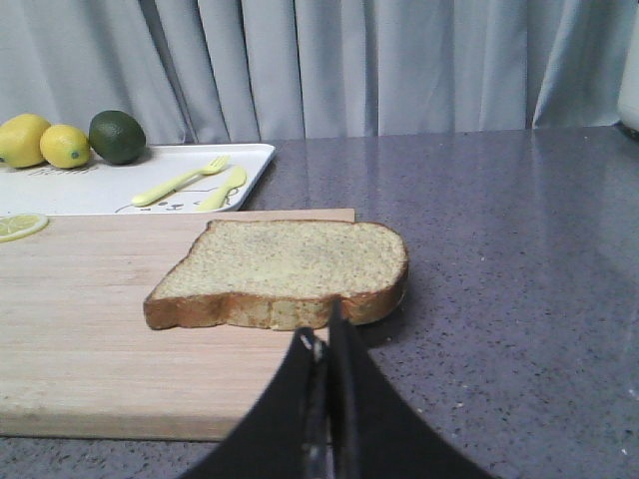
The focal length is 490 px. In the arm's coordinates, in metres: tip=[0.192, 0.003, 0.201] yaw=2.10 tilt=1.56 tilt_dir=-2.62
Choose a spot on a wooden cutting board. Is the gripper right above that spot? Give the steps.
Wooden cutting board: at (81, 330)
Going straight down, the gripper lands: below the image
Offset right in the image ~ -0.140 m
Offset up in the image ~ 0.139 m
Image right, in the arm's axes = (cos(yaw), sin(yaw)) = (cos(2.10), sin(2.10)) = (-0.505, 0.863)
Image up, in the arm's axes = (-sin(yaw), cos(yaw)) = (-0.863, -0.505)
Move = offset right * image right + offset up * image up = -0.140 * (-0.505, 0.863) + 0.139 * (-0.863, -0.505) = (-0.049, -0.191) m
Goal = tip + move = (0.192, 0.003) + (-0.049, -0.191) = (0.143, -0.188) m
Distance to move = sqrt((-0.049)**2 + (-0.191)**2) = 0.197 m
Lined up (within 0.02 m)? 0.197 >= 0.02, so no
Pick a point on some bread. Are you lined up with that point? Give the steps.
Bread: at (285, 272)
Going straight down, the gripper lands: below the image
Offset right in the image ~ -0.026 m
Offset up in the image ~ 0.159 m
Image right, in the arm's axes = (cos(yaw), sin(yaw)) = (cos(2.10), sin(2.10)) = (-0.505, 0.863)
Image up, in the arm's axes = (-sin(yaw), cos(yaw)) = (-0.863, -0.505)
Move = offset right * image right + offset up * image up = -0.026 * (-0.505, 0.863) + 0.159 * (-0.863, -0.505) = (-0.124, -0.103) m
Goal = tip + move = (0.192, 0.003) + (-0.124, -0.103) = (0.068, -0.100) m
Distance to move = sqrt((-0.124)**2 + (-0.103)**2) = 0.161 m
Lined up (within 0.02 m)? 0.161 >= 0.02, so no
